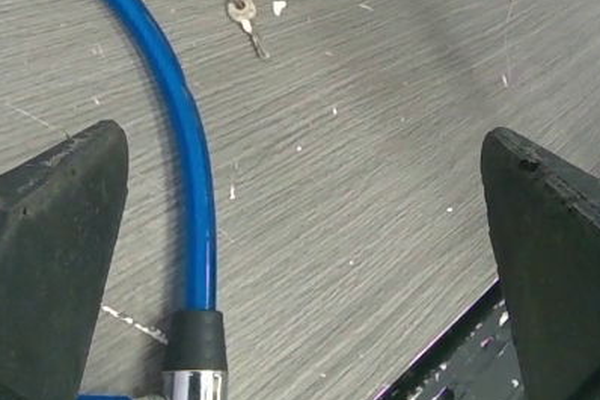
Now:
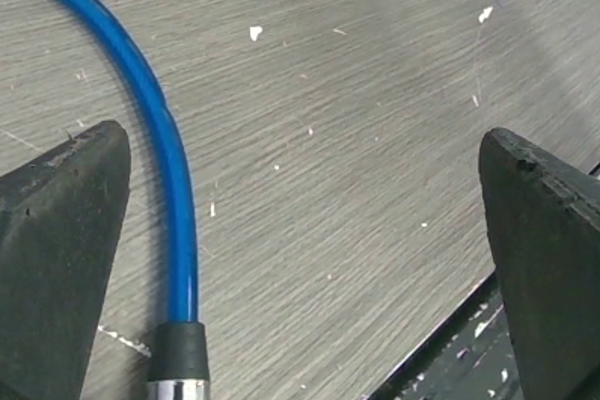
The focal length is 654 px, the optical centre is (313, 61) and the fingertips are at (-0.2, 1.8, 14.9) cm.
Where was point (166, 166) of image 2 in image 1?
[185, 147]
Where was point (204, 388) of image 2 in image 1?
[221, 379]
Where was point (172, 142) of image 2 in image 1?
[191, 122]
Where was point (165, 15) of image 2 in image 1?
out of view
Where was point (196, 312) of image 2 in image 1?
[213, 299]
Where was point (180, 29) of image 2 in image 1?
[200, 3]
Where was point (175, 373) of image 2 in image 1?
[192, 363]
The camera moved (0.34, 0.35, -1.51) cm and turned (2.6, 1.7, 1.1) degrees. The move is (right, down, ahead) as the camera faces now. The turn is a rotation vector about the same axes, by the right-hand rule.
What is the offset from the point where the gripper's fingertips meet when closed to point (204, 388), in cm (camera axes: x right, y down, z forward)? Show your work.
Same point in image 1: (221, 379)
Lens distortion: small
Corrected for the turn = (221, 379) rotated by (-2.6, -1.7, -1.1) degrees = (205, 420)
Disparity in y = 420 − 388 = 32 px
Pixels from centre = 420 − 61 = 359 px
Depth = (focal length × move down − pixels from centre × move ahead) / disparity = (654 × 0.35 − 359 × (-1.51)) / 32 = (228.9 − (-542.09)) / 32 = 770.99 / 32 = 24.1 cm
Right of the camera ≈ -4.0 cm
Down from the camera ≈ 12.2 cm
Offset = (right, down, depth) − fingertips = (-4.0, 12.2, 24.1) − (-0.2, 1.8, 14.9) = (-3.8, 10.4, 9.2) cm
Between the fingers? no
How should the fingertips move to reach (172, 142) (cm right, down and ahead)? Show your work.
Same point in image 1: (191, 122)
Lens distortion: small
Corrected for the turn = (191, 122) rotated by (-2.6, -1.7, -1.1) degrees = (172, 155)
Disparity in y = 155 − 142 = 13 px
Pixels from centre = 155 − 61 = 94 px
Depth = (focal length × move down − pixels from centre × move ahead) / disparity = (654 × 0.35 − 94 × (-1.51)) / 13 = (228.9 − (-141.94)) / 13 = 370.84 / 13 = 28.5 cm
Right of the camera = (x − centre x) × depth / focal length = (172 − 313) × 28.5 / 654 = -6.1 cm
Down from the camera = (y − centre y) × depth / focal length = (142 − 61) × 28.5 / 654 = 3.5 cm
Offset = (right, down, depth) − fingertips = (-6.1, 3.5, 28.5) − (-0.2, 1.8, 14.9) = (-5.9, 1.7, 13.6) cm
Between the fingers? no
